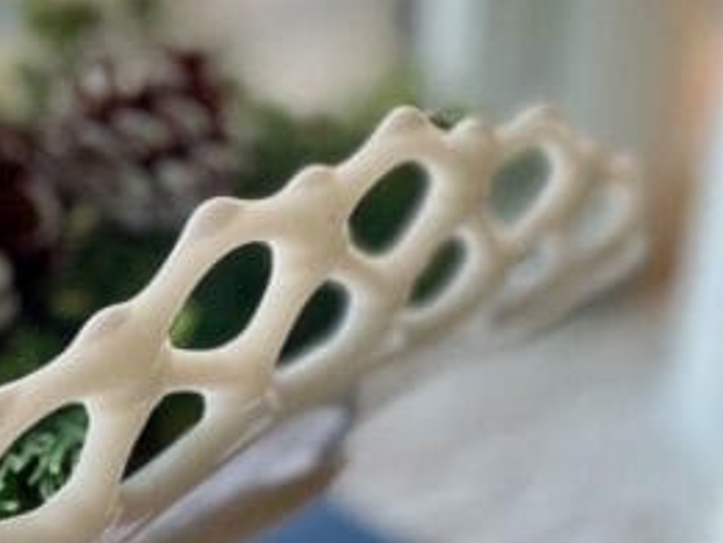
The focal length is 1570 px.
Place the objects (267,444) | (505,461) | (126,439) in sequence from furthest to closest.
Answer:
(505,461) → (267,444) → (126,439)

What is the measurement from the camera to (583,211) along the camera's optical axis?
1.43ft

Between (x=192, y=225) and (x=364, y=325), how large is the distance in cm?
7

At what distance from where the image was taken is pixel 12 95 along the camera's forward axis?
1.68 feet

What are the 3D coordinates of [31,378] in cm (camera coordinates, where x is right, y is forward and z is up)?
(-6, 29, -2)

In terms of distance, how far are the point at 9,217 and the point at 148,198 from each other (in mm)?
48

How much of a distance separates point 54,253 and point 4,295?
0.8 inches

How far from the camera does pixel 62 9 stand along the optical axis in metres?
0.52

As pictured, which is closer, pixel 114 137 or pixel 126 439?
pixel 126 439

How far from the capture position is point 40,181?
42cm

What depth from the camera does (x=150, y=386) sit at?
31cm

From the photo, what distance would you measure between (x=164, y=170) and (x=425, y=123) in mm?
116

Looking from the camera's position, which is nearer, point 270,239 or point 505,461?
point 270,239

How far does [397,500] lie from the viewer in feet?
2.81

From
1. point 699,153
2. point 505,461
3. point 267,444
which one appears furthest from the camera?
point 699,153

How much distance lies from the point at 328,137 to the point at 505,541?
0.40 metres

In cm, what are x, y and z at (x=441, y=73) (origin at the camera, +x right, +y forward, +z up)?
(5, 95, 12)

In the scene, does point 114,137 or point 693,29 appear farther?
point 693,29

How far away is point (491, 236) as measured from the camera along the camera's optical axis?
1.27 ft

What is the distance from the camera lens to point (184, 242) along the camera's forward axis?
1.01 feet

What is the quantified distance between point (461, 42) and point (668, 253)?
9.3 inches

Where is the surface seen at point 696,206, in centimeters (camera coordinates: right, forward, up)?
(21, 102, 4)

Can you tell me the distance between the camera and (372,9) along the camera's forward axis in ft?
3.24
